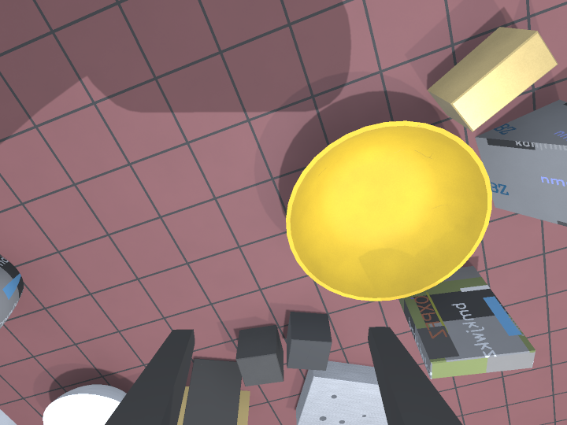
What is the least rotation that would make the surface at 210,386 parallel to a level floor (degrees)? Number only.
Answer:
63
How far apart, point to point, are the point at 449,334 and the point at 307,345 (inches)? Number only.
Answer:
5
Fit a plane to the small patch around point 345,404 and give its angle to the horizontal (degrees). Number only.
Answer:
0
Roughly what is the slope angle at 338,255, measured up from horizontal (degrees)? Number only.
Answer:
49
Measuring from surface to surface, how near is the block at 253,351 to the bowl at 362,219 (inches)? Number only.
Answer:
3
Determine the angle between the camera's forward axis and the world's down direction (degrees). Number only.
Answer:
28
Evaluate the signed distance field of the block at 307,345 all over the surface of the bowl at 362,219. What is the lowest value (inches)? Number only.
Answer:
2
